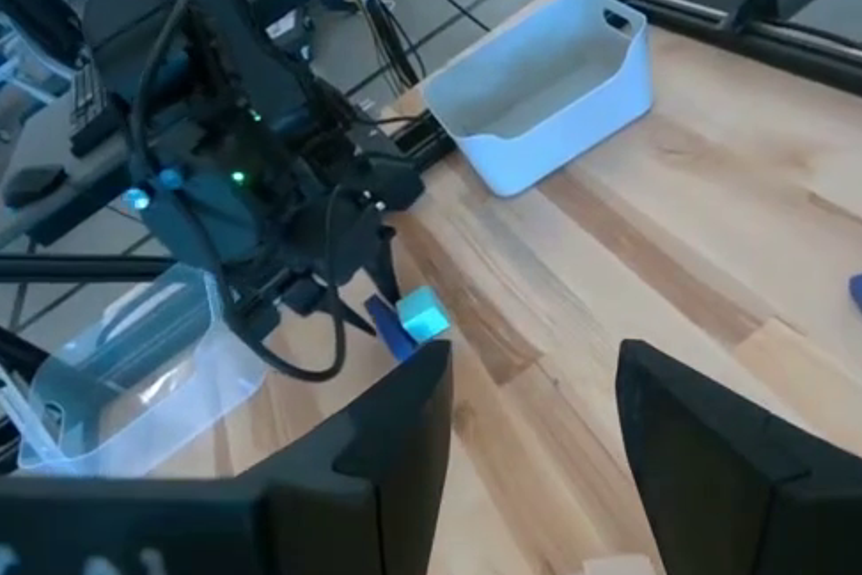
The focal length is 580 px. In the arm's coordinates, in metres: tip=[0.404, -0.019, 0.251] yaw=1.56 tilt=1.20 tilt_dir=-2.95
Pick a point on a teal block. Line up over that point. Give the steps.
Teal block: at (426, 323)
Where the gripper would land: below the image
Gap right in the image ~ -0.171 m
Gap up in the image ~ 0.233 m
Image right, in the arm's axes = (cos(yaw), sin(yaw)) = (cos(1.56), sin(1.56)) = (0.011, 1.000)
Image up, in the arm's axes = (-sin(yaw), cos(yaw)) = (-1.000, 0.011)
Move = gap right * image right + gap up * image up = -0.171 * (0.011, 1.000) + 0.233 * (-1.000, 0.011) = (-0.235, -0.168) m
Target = tip + move = (0.404, -0.019) + (-0.235, -0.168) = (0.169, -0.187) m
Length of the move = sqrt((-0.235)**2 + (-0.168)**2) = 0.289 m
Lined up before the move (within 0.02 m)? 0.289 >= 0.02, so no
